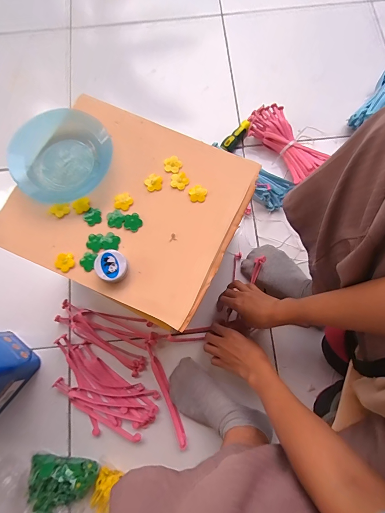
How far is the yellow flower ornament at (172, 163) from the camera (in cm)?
39.5
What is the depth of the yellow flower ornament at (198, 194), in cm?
38.1
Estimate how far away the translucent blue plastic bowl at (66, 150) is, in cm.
38.0
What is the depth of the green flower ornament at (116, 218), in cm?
37.6
